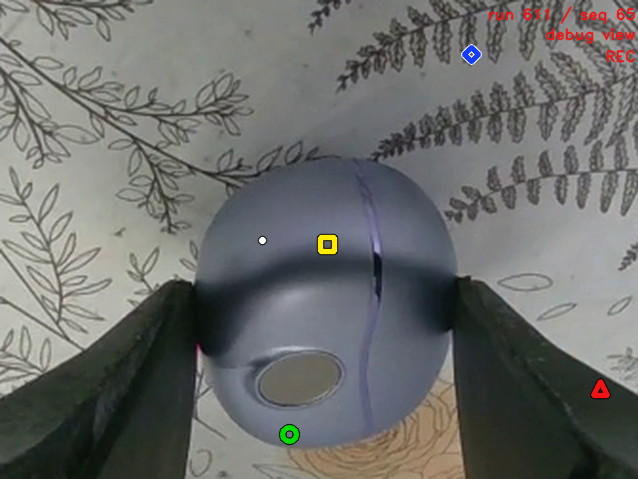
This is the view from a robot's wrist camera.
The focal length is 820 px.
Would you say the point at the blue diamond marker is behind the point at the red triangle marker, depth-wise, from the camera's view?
yes
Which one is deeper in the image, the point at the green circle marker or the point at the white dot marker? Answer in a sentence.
The point at the green circle marker is farther.
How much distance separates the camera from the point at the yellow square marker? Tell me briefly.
Approximately 5.2 inches.
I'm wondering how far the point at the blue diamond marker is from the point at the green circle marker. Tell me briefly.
Somewhere around 3.0 inches.
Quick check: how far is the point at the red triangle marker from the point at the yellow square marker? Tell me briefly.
~2.1 inches
